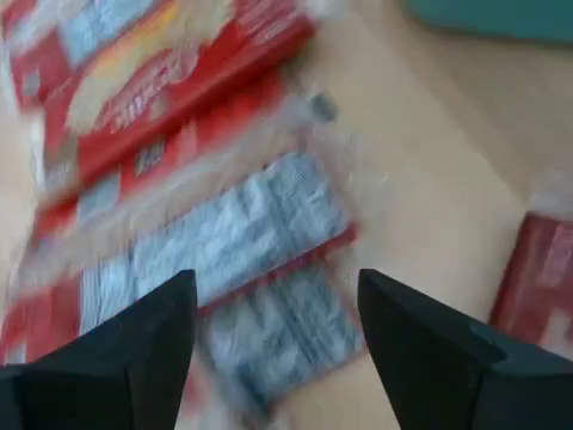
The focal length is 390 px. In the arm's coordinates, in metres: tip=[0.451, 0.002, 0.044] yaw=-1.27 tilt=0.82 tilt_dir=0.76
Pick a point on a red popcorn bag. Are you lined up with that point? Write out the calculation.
Red popcorn bag: at (560, 309)
Going straight down, the gripper lands at: (318, 300)
Gap right in the picture ≈ 0.073 m
Gap up in the picture ≈ -0.006 m
Picture right, in the arm's axes = (cos(yaw), sin(yaw)) = (cos(-1.27), sin(-1.27)) = (0.296, -0.955)
Picture up, in the arm's axes = (-sin(yaw), cos(yaw)) = (0.955, 0.296)
Move = gap right · picture right + gap up · picture up = 0.073 · (0.296, -0.955) + (-0.006) · (0.955, 0.296) = (0.016, -0.071) m
Goal = tip + move = (0.451, 0.002) + (0.016, -0.071) = (0.467, -0.069) m
Length of the move = √(0.016² + (-0.071)²) = 0.073 m
Lined up (within 0.02 m)? 0.073 ≥ 0.02, so no
